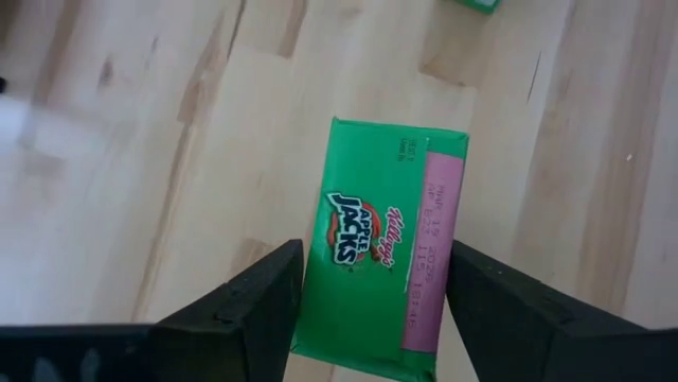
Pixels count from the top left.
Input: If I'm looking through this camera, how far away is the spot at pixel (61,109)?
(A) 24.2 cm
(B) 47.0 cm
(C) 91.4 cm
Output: (A)
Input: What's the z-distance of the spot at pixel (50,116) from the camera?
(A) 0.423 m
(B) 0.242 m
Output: (B)
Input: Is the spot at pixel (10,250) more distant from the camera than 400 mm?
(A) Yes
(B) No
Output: (B)
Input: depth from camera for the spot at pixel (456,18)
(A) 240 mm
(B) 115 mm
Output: (A)
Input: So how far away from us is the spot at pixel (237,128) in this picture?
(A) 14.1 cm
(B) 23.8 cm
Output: (B)
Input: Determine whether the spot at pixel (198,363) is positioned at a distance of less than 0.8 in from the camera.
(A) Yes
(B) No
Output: (B)
